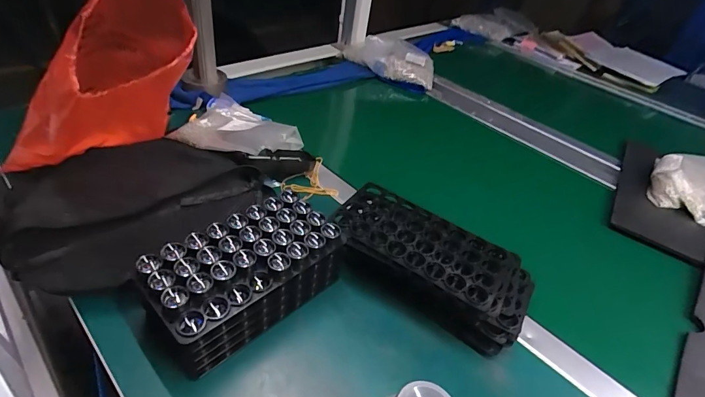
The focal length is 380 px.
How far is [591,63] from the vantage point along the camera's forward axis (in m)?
1.17

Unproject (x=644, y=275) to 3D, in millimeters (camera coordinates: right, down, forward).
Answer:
(412, 110, 550)

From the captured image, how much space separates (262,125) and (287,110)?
23.8cm

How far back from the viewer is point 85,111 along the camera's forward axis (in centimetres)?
60.6

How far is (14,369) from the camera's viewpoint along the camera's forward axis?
436mm

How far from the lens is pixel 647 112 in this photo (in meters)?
1.12

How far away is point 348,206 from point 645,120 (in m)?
1.10

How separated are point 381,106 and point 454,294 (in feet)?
2.08

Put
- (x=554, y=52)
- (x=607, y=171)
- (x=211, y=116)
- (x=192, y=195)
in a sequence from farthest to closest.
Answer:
(x=554, y=52) → (x=607, y=171) → (x=211, y=116) → (x=192, y=195)

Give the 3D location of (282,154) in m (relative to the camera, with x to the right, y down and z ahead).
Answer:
(-0.114, -0.071, 0.613)

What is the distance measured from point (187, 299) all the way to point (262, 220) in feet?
0.38

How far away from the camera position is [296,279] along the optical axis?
0.39 m

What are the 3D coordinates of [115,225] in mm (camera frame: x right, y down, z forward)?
(-280, 32, 437)

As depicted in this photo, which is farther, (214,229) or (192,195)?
(192,195)

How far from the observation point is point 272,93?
0.81 meters

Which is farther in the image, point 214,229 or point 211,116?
point 211,116

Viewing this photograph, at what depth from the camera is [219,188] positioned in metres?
0.49

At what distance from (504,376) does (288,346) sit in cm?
22.9

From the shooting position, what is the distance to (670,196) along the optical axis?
2.213ft

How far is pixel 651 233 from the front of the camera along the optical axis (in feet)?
2.02

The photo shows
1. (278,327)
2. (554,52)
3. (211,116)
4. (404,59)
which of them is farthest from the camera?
(554,52)

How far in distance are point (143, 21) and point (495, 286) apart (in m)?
0.54

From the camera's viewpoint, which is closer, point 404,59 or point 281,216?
point 281,216
